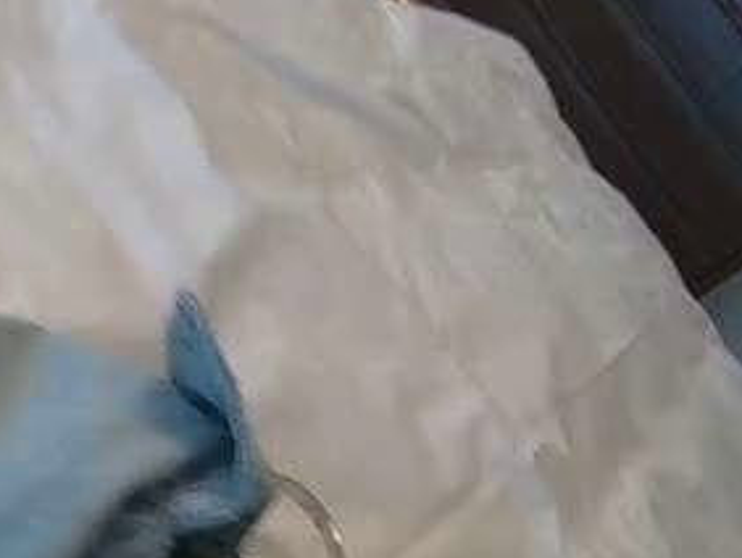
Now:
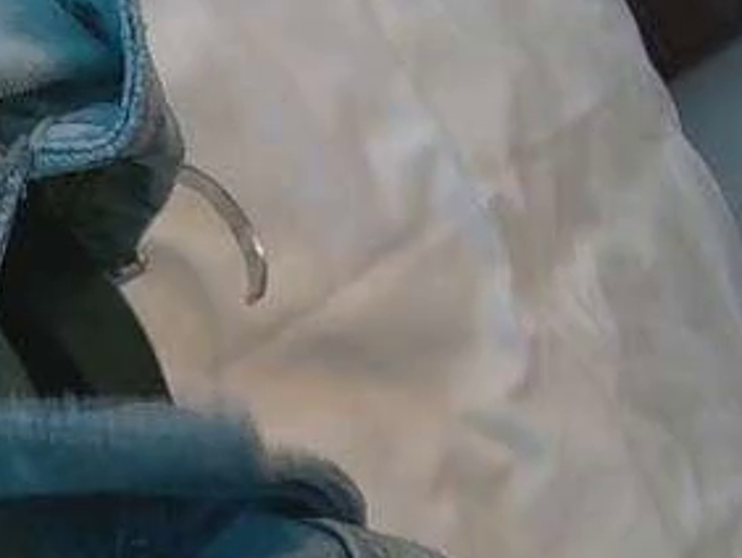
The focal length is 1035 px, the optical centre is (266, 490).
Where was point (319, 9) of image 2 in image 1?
[373, 312]
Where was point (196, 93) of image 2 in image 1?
[275, 402]
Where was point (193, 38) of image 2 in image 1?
[272, 356]
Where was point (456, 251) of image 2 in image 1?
[506, 502]
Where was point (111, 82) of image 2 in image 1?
[225, 452]
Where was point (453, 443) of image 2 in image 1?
out of view
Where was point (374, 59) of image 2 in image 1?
[423, 346]
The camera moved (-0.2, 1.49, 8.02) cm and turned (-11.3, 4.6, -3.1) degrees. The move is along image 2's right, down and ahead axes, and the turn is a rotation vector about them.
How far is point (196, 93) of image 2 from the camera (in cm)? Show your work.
Match in image 1: (275, 402)
Lens distortion: small
With the camera's turn undone = (275, 402) rotated by (11.3, -4.6, 3.1) degrees = (201, 188)
Parallax in y = 188 − 93 = 95 px
Pixels from centre = 188 − 490 = -302 px
Depth = (focal length × move down − pixels from centre × move ahead) ÷ parallax = (1035 × 1.49 − (-302) × 8.02) ÷ 95 = (1542.15 − (-2422.04)) ÷ 95 = 3964.19 ÷ 95 = 41.7 cm
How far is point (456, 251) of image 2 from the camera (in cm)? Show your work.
Match in image 1: (506, 502)
Lens distortion: small
With the camera's turn undone = (506, 502) rotated by (11.3, -4.6, 3.1) degrees = (427, 308)
Parallax in y = 308 − 251 = 57 px
Pixels from centre = 308 − 490 = -182 px
Depth = (focal length × move down − pixels from centre × move ahead) ÷ parallax = (1035 × 1.49 − (-182) × 8.02) ÷ 57 = (1542.15 − (-1459.64)) ÷ 57 = 3001.79 ÷ 57 = 52.7 cm
